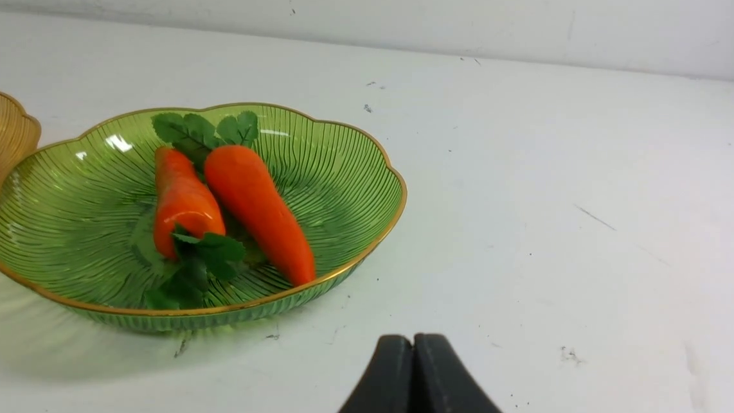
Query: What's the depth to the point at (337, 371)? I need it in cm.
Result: 30.3 cm
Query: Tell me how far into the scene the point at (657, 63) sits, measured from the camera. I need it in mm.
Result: 719 mm
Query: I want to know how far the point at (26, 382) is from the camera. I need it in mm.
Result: 291 mm
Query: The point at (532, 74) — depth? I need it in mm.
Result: 697 mm
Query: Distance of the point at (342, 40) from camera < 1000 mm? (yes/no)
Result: Yes
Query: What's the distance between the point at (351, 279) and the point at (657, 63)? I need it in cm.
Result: 55.8 cm
